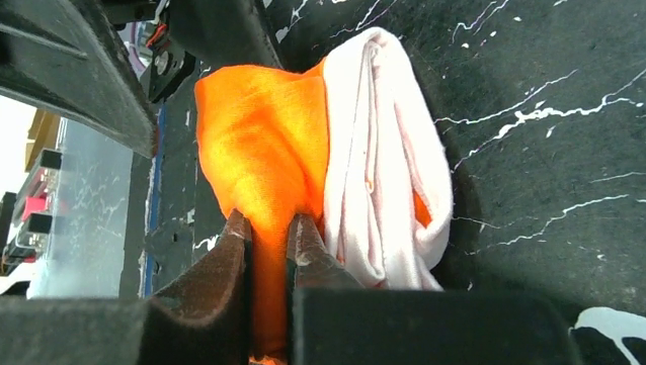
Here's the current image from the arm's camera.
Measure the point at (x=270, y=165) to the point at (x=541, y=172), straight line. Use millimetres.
The direct distance between the point at (x=270, y=165) and the point at (x=541, y=172) works out to 76mm.
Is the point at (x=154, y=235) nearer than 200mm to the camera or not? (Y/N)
N
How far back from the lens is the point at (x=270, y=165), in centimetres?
From where the picture was taken, the point at (x=270, y=165) is about 13.6cm away.
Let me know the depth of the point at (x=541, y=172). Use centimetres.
Along the camera's viewing axis, the point at (x=541, y=172) is 11.6cm out.
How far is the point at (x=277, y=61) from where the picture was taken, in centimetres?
In this image, the depth of the point at (x=277, y=61) is roughly 18.1cm.
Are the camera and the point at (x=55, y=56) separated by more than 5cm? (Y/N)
Y
